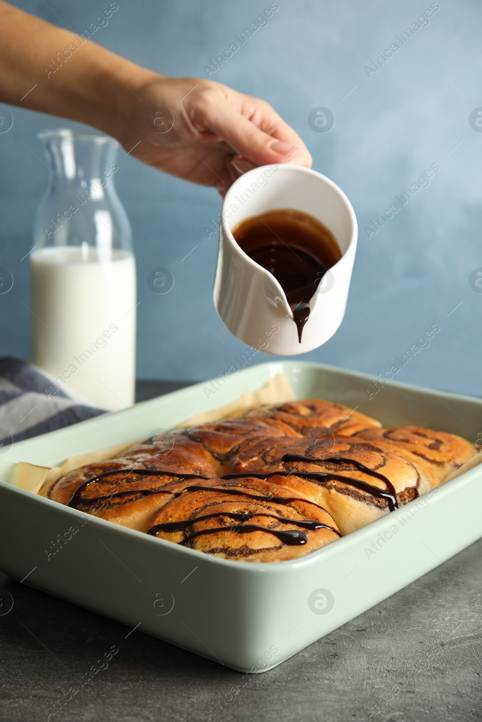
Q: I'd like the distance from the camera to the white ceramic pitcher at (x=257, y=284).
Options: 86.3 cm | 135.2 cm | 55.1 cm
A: 55.1 cm
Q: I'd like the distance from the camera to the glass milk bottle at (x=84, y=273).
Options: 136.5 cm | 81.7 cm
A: 81.7 cm
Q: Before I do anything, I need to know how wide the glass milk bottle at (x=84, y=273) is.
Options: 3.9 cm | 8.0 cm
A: 8.0 cm
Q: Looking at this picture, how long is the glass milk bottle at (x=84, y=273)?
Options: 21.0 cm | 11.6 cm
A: 21.0 cm
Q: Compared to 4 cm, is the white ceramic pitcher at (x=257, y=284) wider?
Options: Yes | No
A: Yes
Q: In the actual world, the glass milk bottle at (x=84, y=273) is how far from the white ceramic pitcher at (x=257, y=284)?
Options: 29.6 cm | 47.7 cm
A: 29.6 cm
